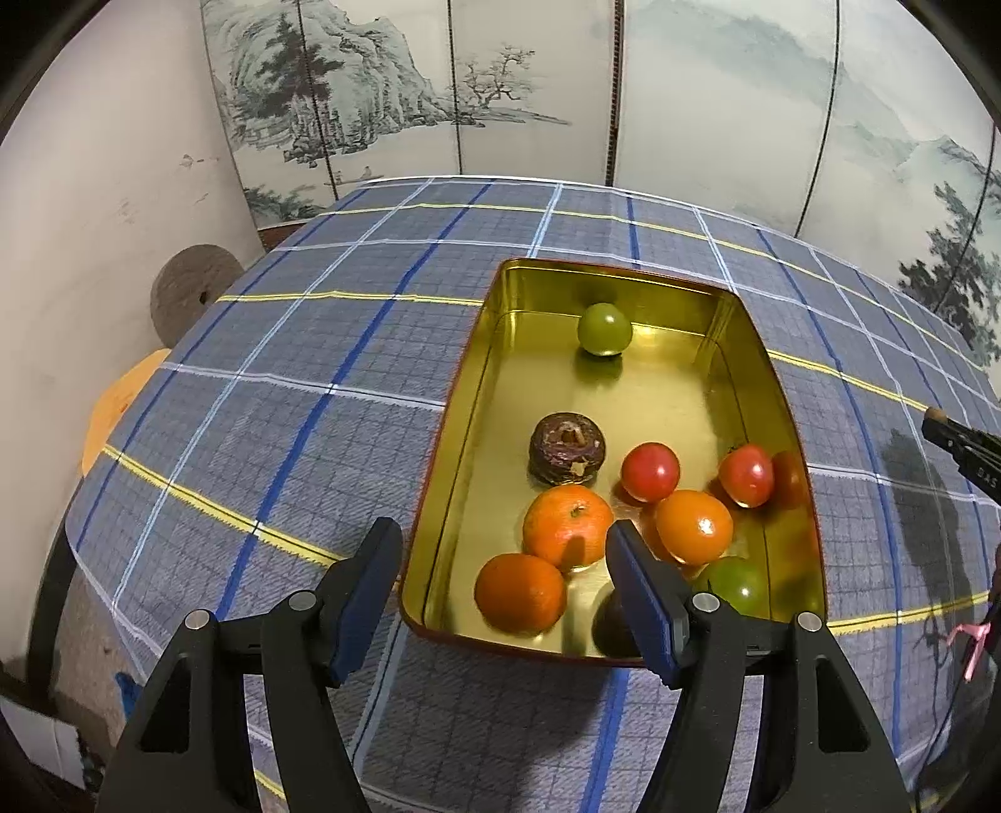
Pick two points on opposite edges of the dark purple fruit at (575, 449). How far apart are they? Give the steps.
Physical size ≈ 3.9 cm
Edges: (528, 449), (605, 449)
Apparent size = 605 − 528 = 77 px
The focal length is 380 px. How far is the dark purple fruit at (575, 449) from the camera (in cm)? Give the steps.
Distance from the camera = focal length × physical size ÷ apparent size = 380 × 3.9 ÷ 77 = 19.2 cm
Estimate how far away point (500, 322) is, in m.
0.27
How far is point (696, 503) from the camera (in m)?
0.16
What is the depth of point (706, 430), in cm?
21.8
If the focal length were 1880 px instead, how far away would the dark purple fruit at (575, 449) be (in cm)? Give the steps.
Distance from the camera = focal length × physical size ÷ apparent size = 1880 × 3.9 ÷ 77 = 95.2 cm
